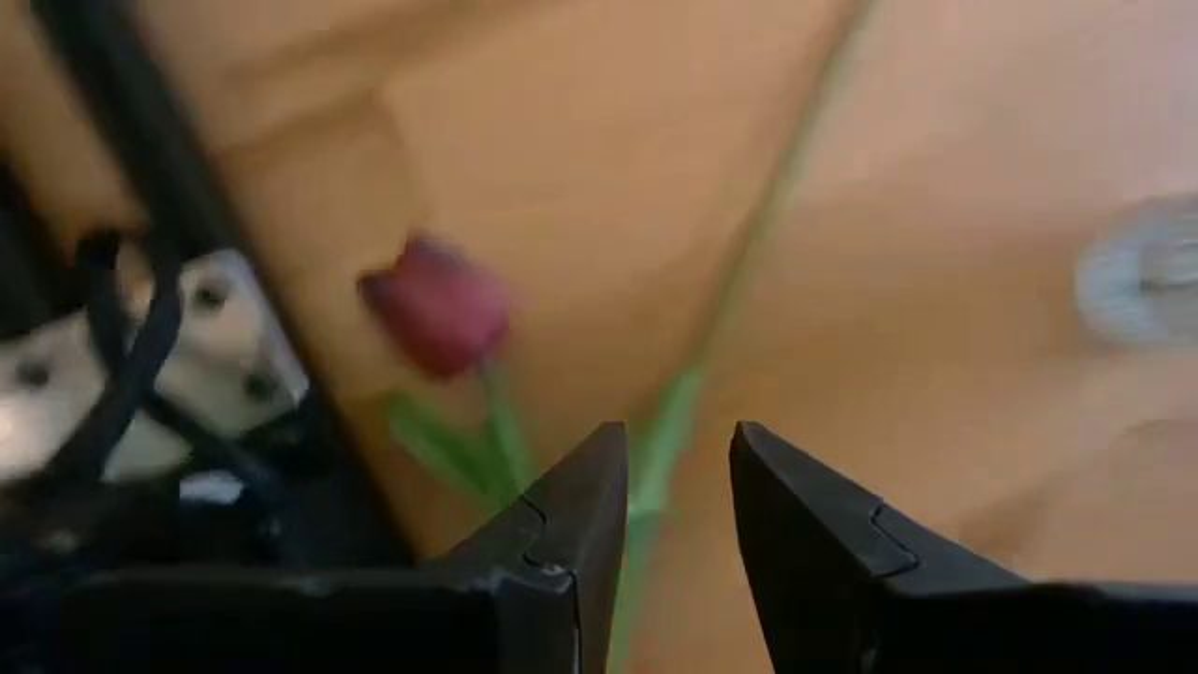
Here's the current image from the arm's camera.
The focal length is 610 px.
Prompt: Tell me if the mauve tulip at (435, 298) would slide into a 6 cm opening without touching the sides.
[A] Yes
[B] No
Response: [A] Yes

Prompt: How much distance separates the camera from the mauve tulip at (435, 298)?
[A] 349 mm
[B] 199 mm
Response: [B] 199 mm

